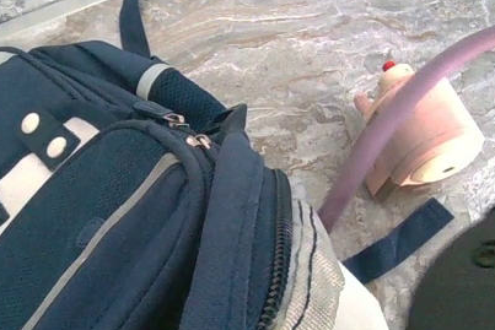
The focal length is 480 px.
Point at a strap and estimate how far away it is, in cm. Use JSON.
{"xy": [377, 259], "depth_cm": 36.8}
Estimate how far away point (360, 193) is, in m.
0.391
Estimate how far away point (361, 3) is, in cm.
47.5
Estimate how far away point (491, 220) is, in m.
0.101
